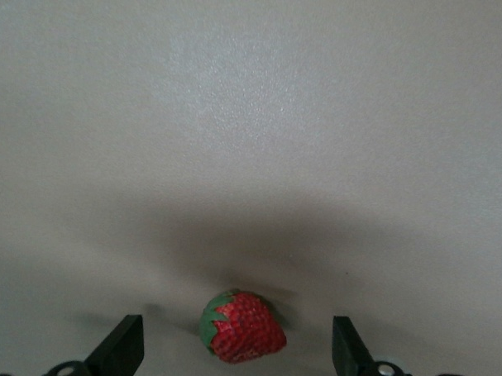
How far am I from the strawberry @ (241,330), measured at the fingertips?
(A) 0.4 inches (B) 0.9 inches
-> (B) 0.9 inches
